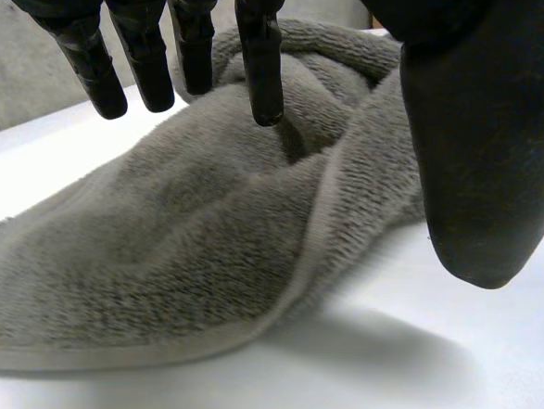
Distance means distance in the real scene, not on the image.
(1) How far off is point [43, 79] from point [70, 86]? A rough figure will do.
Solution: My estimate is 4 cm.
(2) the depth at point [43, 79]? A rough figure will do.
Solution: Approximately 57 cm.
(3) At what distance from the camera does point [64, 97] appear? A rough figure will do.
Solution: The camera is 60 cm from point [64, 97].
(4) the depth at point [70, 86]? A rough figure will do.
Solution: The depth is 60 cm.
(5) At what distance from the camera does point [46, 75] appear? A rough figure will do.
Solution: Roughly 57 cm from the viewpoint.
